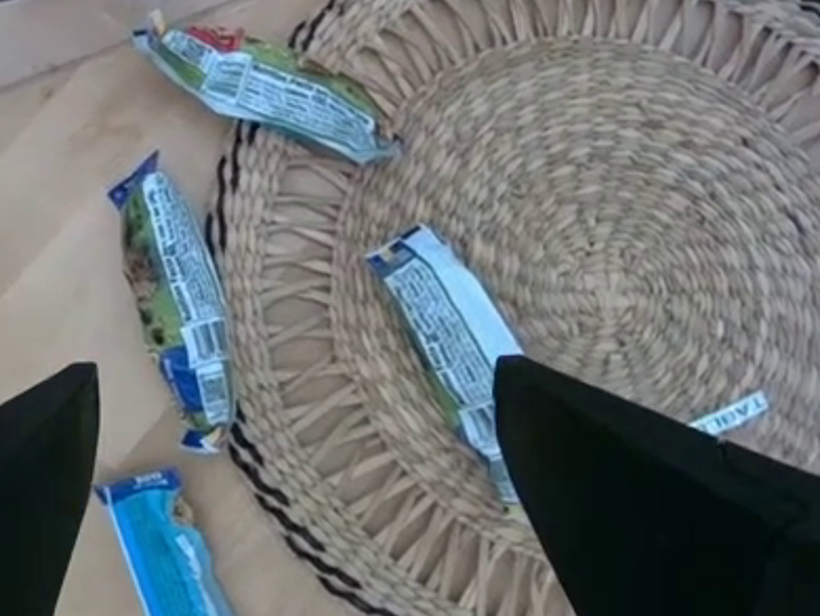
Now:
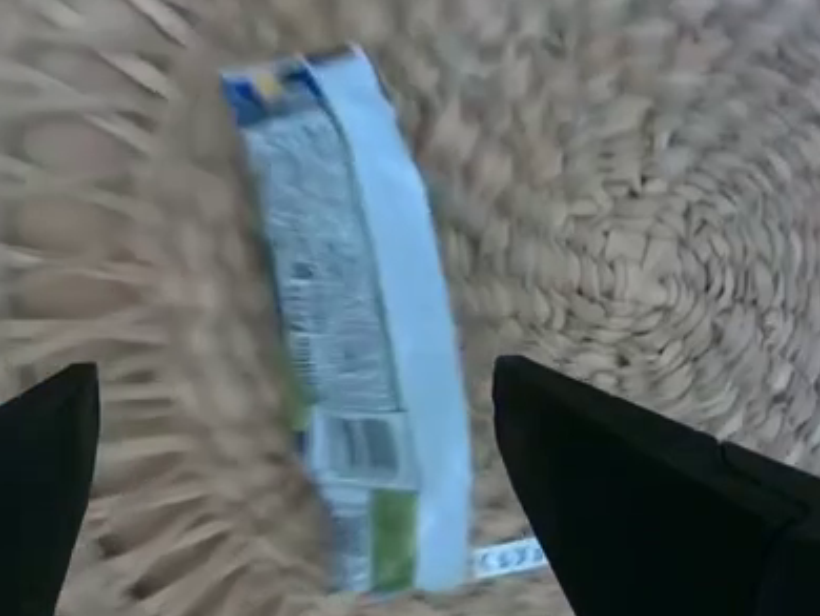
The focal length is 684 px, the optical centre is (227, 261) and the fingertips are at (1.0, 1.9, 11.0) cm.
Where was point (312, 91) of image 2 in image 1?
[408, 250]
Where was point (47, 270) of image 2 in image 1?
[298, 378]
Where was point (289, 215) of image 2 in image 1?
[417, 311]
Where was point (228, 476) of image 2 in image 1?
[426, 467]
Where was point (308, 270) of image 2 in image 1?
[434, 336]
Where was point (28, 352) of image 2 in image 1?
[299, 425]
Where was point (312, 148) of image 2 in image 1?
[418, 277]
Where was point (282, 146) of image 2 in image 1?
[404, 280]
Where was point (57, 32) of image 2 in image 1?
[272, 258]
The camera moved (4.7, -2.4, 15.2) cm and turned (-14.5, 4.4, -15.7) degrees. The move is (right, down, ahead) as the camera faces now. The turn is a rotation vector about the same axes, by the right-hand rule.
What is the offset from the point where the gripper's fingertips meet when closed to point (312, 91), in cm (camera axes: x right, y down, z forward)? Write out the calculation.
In image 1: (408, 250)
Lens distortion: small
With the camera's turn undone = (408, 250) rotated by (14.5, -4.4, 15.7) degrees = (377, 120)
Parallax in x = 377 - 312 = 65 px
Pixels from centre = 377 - 227 = 150 px
Depth = (focal length · move right - pixels from centre · move ahead) / parallax = (684 · 4.7 - 150 · 15.2) / 65 = (3214.8 - 2280) / 65 = 934.8 / 65 = 14.4 cm
Right of the camera = (x - centre x) · depth / focal length = (312 - 227) · 14.4 / 684 = 1.8 cm
Down from the camera = (y - centre y) · depth / focal length = (91 - 261) · 14.4 / 684 = -3.6 cm
From the fingertips = (right, down, depth) - fingertips = (1.8, -3.6, 14.4) - (1.0, 1.9, 11.0) = (0.8, -5.5, 3.4) cm
Would closing now pinch that exact spot? no
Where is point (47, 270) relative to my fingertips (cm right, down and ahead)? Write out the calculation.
In image 1: (298, 378)
Lens distortion: small
With the camera's turn undone = (298, 378) rotated by (14.5, -4.4, 15.7) degrees = (235, 213)
Parallax in x = 235 - 47 = 188 px
Pixels from centre = 235 - 227 = 8 px
Depth = (focal length · move right - pixels from centre · move ahead) / parallax = (684 · 4.7 - 8 · 15.2) / 188 = (3214.8 - 121.6) / 188 = 3093.2 / 188 = 16.5 cm
Right of the camera = (x - centre x) · depth / focal length = (47 - 227) · 16.5 / 684 = -4.3 cm
Down from the camera = (y - centre y) · depth / focal length = (270 - 261) · 16.5 / 684 = 0.2 cm
From the fingertips = (right, down, depth) - fingertips = (-4.3, 0.2, 16.5) - (1.0, 1.9, 11.0) = (-5.3, -1.7, 5.5) cm
Would closing now pinch that exact spot? no
